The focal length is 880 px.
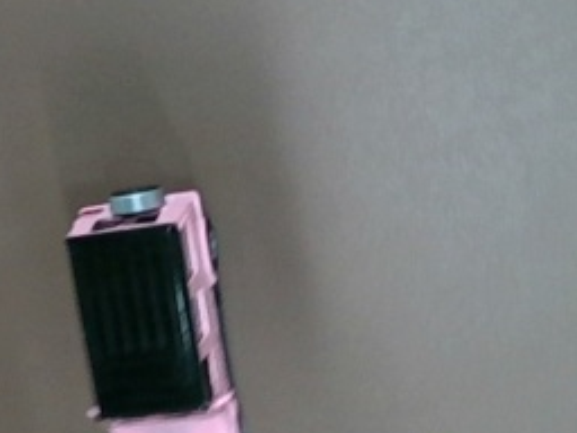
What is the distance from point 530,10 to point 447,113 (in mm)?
47

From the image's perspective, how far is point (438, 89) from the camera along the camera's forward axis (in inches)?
13.52

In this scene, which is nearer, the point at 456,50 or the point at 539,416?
the point at 456,50

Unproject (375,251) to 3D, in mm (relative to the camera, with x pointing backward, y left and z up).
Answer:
(-355, -32, -13)

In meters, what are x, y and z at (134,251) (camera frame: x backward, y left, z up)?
(-0.309, 0.055, -0.012)

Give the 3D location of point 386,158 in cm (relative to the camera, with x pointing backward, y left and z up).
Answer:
(-34.9, -3.6, 2.2)

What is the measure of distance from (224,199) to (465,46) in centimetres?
10.8

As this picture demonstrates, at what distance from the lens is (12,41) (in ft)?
1.134

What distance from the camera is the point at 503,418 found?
0.364m

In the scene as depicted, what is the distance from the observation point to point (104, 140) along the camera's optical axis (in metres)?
0.352

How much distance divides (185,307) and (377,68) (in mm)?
117

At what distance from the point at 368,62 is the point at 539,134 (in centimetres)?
6.8

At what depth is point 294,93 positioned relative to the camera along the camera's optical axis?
1.135 feet

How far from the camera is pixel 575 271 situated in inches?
13.90

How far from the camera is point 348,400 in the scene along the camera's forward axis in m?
0.366

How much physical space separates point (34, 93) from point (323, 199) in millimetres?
125

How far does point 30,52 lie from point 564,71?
20.5cm

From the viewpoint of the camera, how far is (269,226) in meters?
0.355

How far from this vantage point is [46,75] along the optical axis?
0.348 metres
